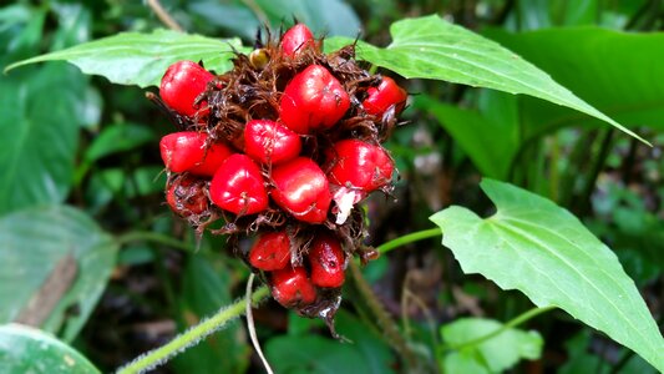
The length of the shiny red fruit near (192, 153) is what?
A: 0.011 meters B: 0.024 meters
A: 0.011 meters
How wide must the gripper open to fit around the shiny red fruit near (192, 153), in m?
0.007 meters
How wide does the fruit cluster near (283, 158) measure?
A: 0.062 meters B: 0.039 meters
B: 0.039 meters
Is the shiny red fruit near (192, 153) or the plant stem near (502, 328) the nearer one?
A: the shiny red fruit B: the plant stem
A: the shiny red fruit
